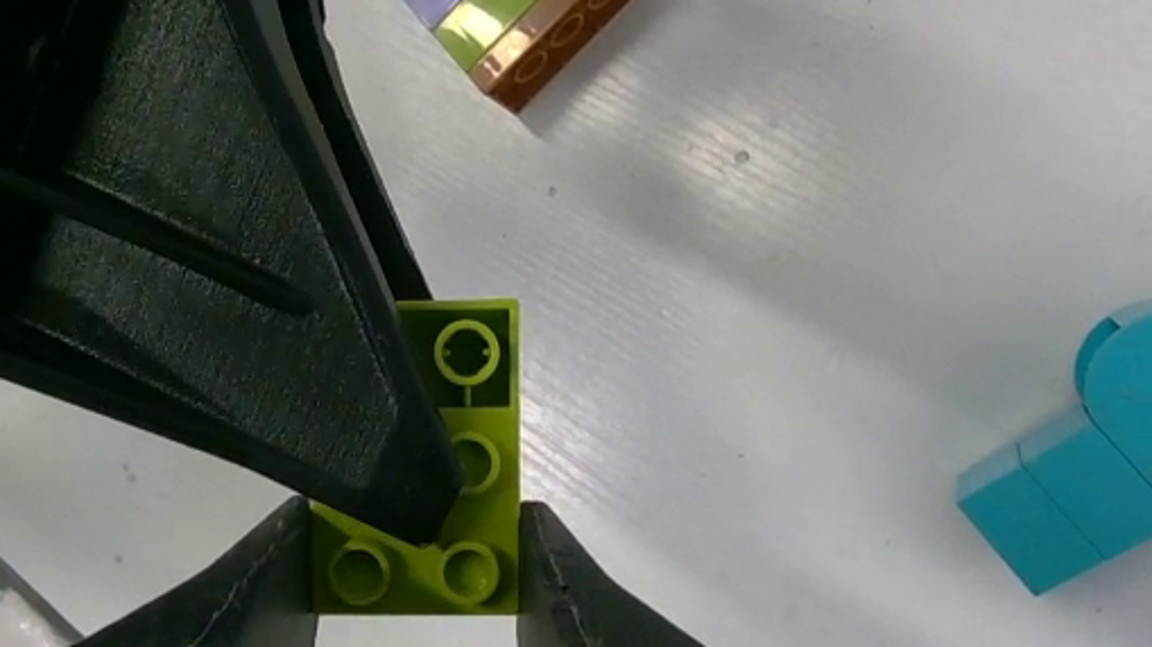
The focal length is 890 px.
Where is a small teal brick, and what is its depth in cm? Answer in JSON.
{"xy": [1008, 505], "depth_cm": 23.2}
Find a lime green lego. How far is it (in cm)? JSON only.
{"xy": [465, 340], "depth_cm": 13.6}
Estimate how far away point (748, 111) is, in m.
0.278
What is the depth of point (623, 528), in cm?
30.6
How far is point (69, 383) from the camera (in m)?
0.119
